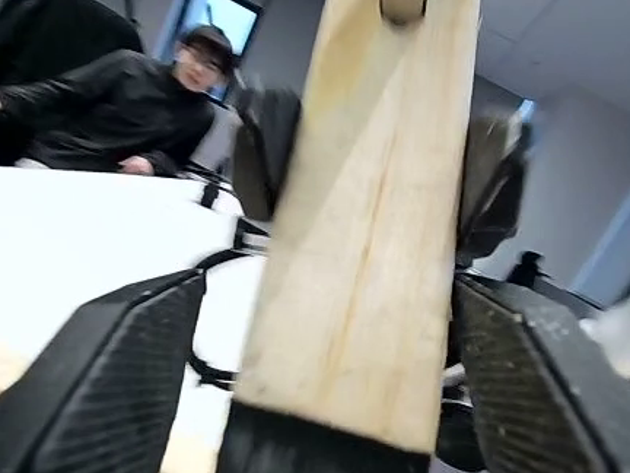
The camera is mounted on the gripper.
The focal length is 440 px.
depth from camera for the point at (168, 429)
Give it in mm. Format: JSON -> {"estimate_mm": 83}
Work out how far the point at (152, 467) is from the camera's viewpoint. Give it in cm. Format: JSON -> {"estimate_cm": 7.5}
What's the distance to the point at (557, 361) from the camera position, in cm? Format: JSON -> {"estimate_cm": 5.9}
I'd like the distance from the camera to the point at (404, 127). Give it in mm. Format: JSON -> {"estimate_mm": 103}
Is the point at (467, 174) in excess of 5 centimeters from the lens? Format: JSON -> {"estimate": true}
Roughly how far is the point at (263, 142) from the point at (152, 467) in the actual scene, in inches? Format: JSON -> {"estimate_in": 2.9}
